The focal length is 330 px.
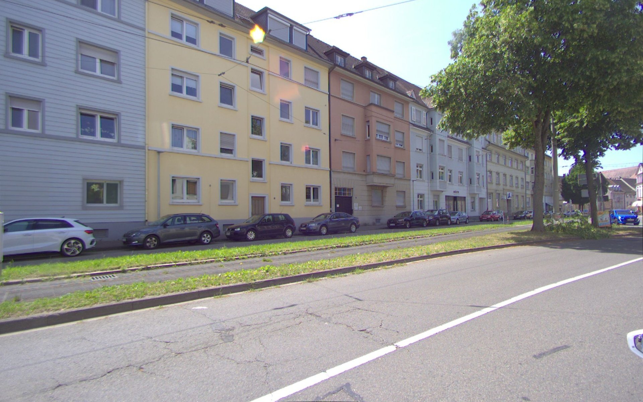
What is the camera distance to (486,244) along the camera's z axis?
1163 cm

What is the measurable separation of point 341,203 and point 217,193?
39.2 feet

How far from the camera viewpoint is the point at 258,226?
17851 millimetres

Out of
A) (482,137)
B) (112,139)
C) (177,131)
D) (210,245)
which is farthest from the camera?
(482,137)

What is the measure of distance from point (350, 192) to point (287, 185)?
7062 mm

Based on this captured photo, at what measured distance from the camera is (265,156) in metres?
23.6

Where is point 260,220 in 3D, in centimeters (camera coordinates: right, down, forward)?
(-347, 90, 1804)

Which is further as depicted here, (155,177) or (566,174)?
(566,174)

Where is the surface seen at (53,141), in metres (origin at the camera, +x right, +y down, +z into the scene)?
(-12.48, -2.75, 15.18)

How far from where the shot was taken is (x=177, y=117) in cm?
1955

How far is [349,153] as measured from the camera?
30.2 m

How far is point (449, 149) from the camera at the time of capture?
45.0m

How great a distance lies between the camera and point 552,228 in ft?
55.5

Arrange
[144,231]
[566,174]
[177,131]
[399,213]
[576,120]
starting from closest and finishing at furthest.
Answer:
1. [144,231]
2. [177,131]
3. [576,120]
4. [399,213]
5. [566,174]

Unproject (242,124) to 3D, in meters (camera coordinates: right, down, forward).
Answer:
(-5.49, -5.10, 22.23)

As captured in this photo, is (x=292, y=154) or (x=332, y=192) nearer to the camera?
(x=292, y=154)

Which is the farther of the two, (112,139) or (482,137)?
(482,137)

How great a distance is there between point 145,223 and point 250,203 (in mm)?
9162

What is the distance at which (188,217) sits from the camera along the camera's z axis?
15.4m

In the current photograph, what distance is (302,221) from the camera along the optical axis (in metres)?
21.1

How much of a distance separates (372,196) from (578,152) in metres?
17.0

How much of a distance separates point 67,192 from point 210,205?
713cm

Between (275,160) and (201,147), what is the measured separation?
18.5ft
